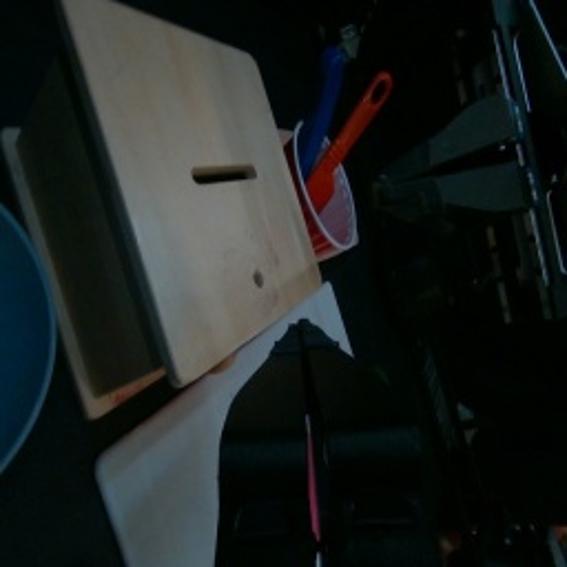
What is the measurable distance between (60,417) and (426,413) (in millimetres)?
619

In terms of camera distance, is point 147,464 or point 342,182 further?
point 342,182

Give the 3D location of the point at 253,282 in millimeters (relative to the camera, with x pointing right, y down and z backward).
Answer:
(-18, -1, -208)

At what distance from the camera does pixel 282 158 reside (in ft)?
0.88

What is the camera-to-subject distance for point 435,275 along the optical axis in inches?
23.51

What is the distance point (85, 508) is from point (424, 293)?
21.46 inches

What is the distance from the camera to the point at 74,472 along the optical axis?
21.3 centimetres

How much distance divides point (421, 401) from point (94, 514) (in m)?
0.59

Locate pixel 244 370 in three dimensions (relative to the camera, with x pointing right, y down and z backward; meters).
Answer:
(-0.036, 0.061, -0.323)

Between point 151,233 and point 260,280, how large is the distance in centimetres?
7.3

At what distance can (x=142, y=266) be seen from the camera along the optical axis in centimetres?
15.7

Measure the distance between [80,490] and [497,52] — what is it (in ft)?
2.71

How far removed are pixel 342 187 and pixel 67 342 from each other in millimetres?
263

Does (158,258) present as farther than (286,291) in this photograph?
No

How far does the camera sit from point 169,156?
0.18 meters

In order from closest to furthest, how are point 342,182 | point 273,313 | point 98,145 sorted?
point 98,145 < point 273,313 < point 342,182

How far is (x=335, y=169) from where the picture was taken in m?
0.33

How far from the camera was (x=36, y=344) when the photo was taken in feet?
0.60

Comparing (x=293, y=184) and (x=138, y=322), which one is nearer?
(x=138, y=322)

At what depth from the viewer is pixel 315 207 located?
0.34 metres

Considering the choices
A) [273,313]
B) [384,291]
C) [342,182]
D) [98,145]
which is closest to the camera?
[98,145]

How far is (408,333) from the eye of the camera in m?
0.66

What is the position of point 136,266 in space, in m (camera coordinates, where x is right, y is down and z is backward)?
(-0.068, -0.006, -0.158)
